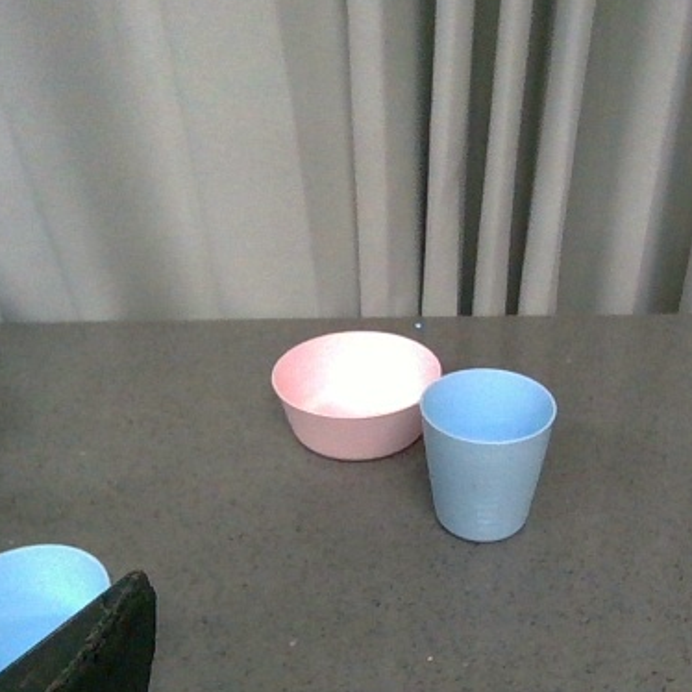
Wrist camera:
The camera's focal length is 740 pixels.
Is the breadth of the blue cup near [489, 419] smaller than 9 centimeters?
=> yes
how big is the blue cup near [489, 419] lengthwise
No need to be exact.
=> That's around 10 centimeters.
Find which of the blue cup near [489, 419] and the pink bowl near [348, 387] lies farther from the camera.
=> The pink bowl is more distant.
